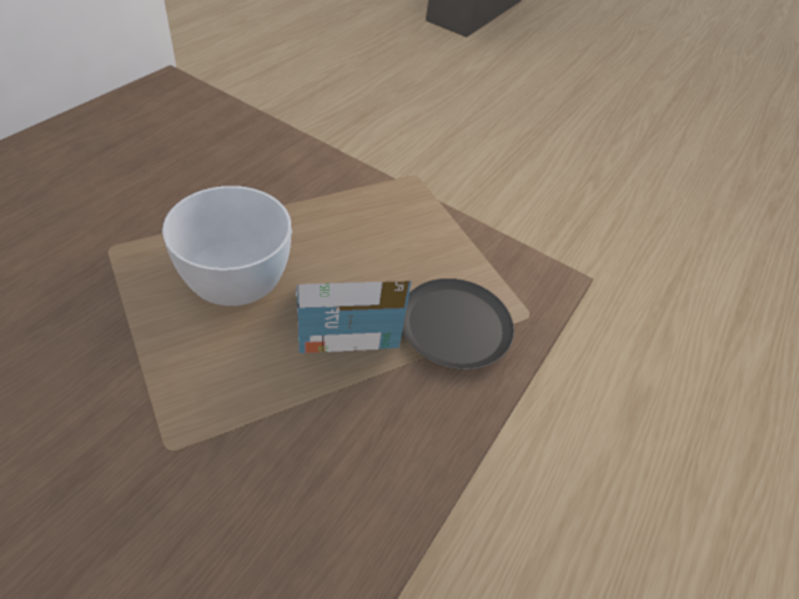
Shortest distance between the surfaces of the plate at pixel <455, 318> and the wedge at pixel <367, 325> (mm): 5
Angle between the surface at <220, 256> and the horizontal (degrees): 0
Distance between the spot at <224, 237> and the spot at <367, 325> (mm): 257
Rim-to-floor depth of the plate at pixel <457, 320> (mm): 8
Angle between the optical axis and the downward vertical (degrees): 41
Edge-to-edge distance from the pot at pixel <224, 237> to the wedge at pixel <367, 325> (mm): 23
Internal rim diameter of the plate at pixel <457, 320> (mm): 142
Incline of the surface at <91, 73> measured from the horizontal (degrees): 90
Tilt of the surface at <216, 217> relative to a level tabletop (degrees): 79
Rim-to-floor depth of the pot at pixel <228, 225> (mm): 77
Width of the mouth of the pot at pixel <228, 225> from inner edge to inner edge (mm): 140
